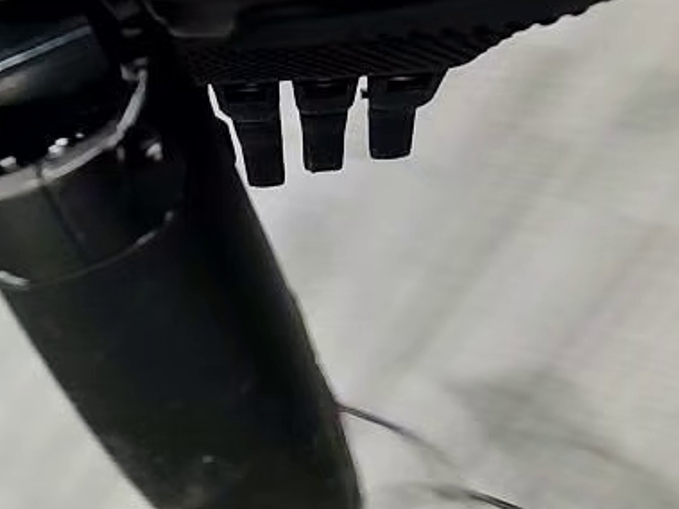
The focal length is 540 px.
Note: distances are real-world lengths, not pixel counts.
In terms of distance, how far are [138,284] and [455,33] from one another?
49 millimetres

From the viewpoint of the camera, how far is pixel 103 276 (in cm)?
5.9

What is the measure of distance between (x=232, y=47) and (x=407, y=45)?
0.89 inches

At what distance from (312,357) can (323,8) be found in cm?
5.2

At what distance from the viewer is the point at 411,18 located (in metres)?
0.061

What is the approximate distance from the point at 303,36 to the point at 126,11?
0.020 metres

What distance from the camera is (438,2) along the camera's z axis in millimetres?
58

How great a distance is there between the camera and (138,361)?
6.6cm

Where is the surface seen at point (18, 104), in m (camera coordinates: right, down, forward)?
(-0.035, -0.016, 0.054)

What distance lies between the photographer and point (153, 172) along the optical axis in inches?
2.28

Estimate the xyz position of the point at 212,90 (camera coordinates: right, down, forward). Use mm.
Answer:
(-26, -34, 106)

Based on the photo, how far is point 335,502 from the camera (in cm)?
9.3

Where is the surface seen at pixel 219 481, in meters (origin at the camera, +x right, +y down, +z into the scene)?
(-0.018, 0.033, 0.080)

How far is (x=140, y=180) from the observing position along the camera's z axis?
0.187 feet

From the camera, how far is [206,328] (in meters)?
0.068

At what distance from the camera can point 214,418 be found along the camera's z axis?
74 millimetres

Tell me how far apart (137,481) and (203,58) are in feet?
0.200

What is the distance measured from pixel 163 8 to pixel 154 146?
0.048 ft
